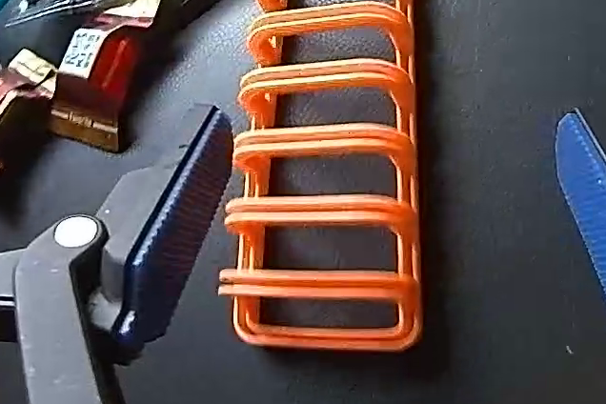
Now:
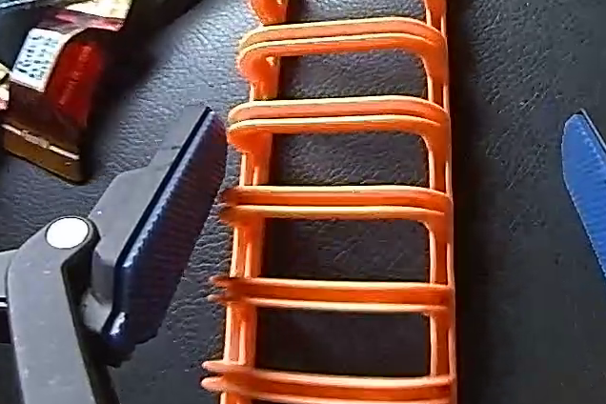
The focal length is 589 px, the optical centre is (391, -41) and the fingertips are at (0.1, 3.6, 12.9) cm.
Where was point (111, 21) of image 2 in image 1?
[143, 19]
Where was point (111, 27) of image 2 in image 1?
[143, 24]
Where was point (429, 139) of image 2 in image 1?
[403, 111]
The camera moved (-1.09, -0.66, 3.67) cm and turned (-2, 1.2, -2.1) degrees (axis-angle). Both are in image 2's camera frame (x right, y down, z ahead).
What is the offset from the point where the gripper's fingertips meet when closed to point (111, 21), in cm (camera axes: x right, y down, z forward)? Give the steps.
Same point in image 1: (143, 19)
Lens distortion: large, but it has little effect on this depth
Without the rotation = (143, 19) rotated by (2, -1.2, 2.1) degrees = (127, -11)
Shift in y = -11 - 21 = -32 px
Pixels from centre = -11 - (-41) = 30 px
Depth = (focal length · move down - pixels from centre · move ahead) / shift = (589 · (-0.66) - 30 · 3.67) / (-32) = (-388.74 - 110.1) / (-32) = -498.84 / (-32) = 15.6 cm
Right of the camera ≈ -8.1 cm
Down from the camera ≈ 1.8 cm
Offset = (right, down, depth) - fingertips = (-8.1, 1.8, 15.6) - (0.1, 3.6, 12.9) = (-8.2, -1.8, 2.7) cm
Would the fingertips close on that exact spot? no
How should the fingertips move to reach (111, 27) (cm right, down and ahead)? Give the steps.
Same point in image 1: (143, 24)
Lens distortion: large, but it has little effect on this depth
Without the rotation = (143, 24) rotated by (2, -1.2, 2.1) degrees = (127, -6)
Shift in y = -6 - 27 = -33 px
Pixels from centre = -6 - (-41) = 35 px
Depth = (focal length · move down - pixels from centre · move ahead) / shift = (589 · (-0.66) - 35 · 3.67) / (-33) = (-388.74 - 128.45) / (-33) = -517.19 / (-33) = 15.7 cm
Right of the camera ≈ -8.2 cm
Down from the camera ≈ 2.0 cm
Offset = (right, down, depth) - fingertips = (-8.2, 2.0, 15.7) - (0.1, 3.6, 12.9) = (-8.3, -1.6, 2.8) cm
Would the fingertips close on that exact spot? no
